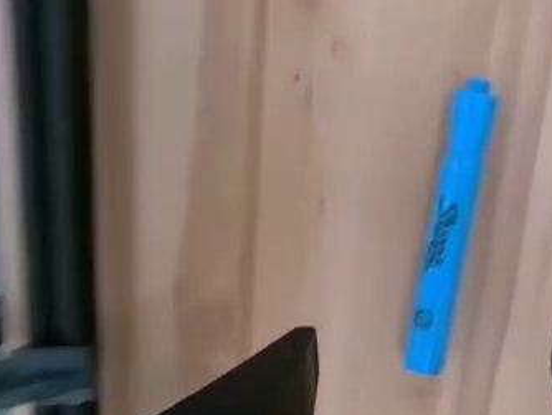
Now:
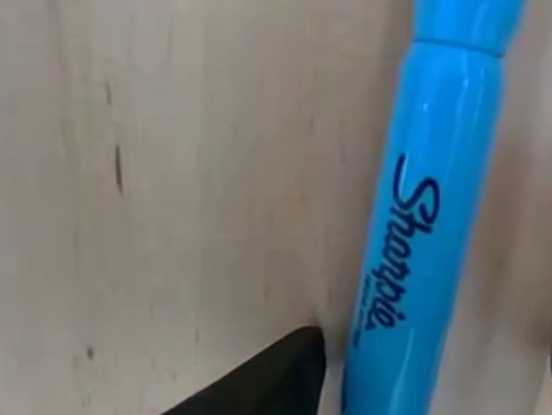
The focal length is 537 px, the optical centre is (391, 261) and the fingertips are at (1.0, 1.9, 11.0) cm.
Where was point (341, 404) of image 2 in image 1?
[414, 301]
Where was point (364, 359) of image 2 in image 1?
[425, 282]
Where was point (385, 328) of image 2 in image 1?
[435, 267]
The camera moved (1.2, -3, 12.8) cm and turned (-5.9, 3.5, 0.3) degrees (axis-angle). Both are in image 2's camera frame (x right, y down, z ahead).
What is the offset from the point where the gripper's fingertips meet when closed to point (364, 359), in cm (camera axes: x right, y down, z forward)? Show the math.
In image 1: (425, 282)
Lens distortion: small
Corrected for the turn = (425, 282) rotated by (5.9, -3.5, -0.3) degrees = (392, 227)
Disparity in y = 227 − 359 = -132 px
Pixels from centre = 227 − 261 = -34 px
Depth = (focal length × move down − pixels from centre × move ahead) ÷ disparity = (537 × (-3) − (-34) × 12.8) ÷ (-132) = (-1611 − (-435.2)) ÷ (-132) = -1175.8 ÷ (-132) = 8.9 cm
Right of the camera = (x − centre x) × depth ÷ focal length = (364 − 391) × 8.9 ÷ 537 = -0.4 cm
Down from the camera = (y − centre y) × depth ÷ focal length = (359 − 261) × 8.9 ÷ 537 = 1.6 cm
Offset = (right, down, depth) − fingertips = (-0.4, 1.6, 8.9) − (1.0, 1.9, 11.0) = (-1.4, -0.3, -2.1) cm
Is that point where the fingertips would close? yes
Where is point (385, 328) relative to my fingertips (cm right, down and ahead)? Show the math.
In image 1: (435, 267)
Lens distortion: small
Corrected for the turn = (435, 267) rotated by (5.9, -3.5, -0.3) degrees = (402, 211)
Disparity in y = 211 − 328 = -117 px
Pixels from centre = 211 − 261 = -50 px
Depth = (focal length × move down − pixels from centre × move ahead) ÷ disparity = (537 × (-3) − (-50) × 12.8) ÷ (-117) = (-1611 − (-640)) ÷ (-117) = -971 ÷ (-117) = 8.3 cm
Right of the camera = (x − centre x) × depth ÷ focal length = (385 − 391) × 8.3 ÷ 537 = -0.1 cm
Down from the camera = (y − centre y) × depth ÷ focal length = (328 − 261) × 8.3 ÷ 537 = 1.0 cm
Offset = (right, down, depth) − fingertips = (-0.1, 1.0, 8.3) − (1.0, 1.9, 11.0) = (-1.1, -0.9, -2.7) cm
Is that point where the fingertips would close? maybe
